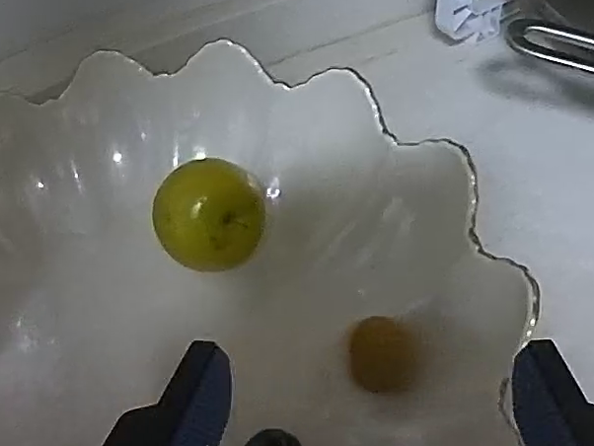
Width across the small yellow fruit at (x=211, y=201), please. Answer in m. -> About 0.048 metres
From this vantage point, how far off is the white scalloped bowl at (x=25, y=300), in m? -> About 0.246 metres
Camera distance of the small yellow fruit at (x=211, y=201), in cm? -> About 23.9 centimetres
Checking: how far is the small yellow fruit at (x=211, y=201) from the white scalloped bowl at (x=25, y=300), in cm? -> About 10.7 centimetres
